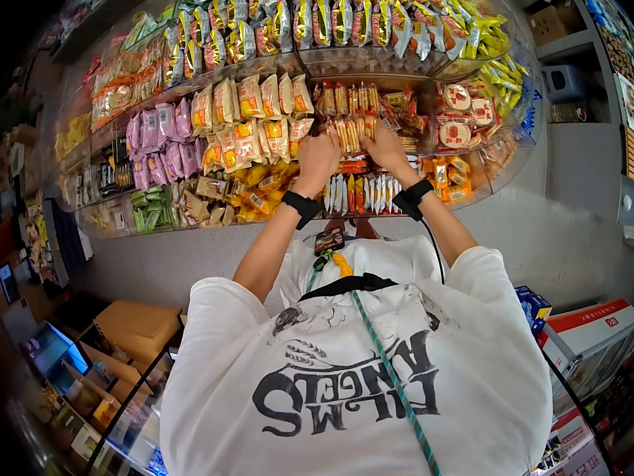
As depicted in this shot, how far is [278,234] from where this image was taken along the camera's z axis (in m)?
0.426

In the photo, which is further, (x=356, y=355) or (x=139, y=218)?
(x=139, y=218)

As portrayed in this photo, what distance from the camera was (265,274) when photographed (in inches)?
17.13

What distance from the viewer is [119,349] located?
1817 mm

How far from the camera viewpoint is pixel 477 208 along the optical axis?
55.98 inches

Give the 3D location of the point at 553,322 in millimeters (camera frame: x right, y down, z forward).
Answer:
(1920, 668, 1190)

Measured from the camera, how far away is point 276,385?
21.2 cm

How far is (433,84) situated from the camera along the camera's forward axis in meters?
0.478

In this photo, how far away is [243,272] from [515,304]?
16.62 inches

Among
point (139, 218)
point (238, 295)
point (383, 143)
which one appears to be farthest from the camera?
point (139, 218)

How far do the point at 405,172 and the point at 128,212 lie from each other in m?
1.260

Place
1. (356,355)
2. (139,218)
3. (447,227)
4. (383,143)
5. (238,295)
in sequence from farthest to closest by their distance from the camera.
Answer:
(139,218) > (383,143) > (447,227) > (238,295) > (356,355)

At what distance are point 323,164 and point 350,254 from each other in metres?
0.188

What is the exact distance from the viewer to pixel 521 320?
196 millimetres

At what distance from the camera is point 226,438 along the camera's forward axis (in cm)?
15.5

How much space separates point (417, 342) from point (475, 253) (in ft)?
0.648

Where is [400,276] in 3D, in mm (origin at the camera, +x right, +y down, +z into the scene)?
(163, 74, 454)

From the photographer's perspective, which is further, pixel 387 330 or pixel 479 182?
pixel 479 182

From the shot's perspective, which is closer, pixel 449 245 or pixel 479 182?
pixel 449 245

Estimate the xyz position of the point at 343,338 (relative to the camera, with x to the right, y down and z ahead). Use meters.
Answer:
(0.031, 0.121, 0.277)

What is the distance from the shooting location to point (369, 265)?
1.479ft

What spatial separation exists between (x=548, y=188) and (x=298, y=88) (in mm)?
2109

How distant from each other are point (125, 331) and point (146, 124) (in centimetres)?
237.8
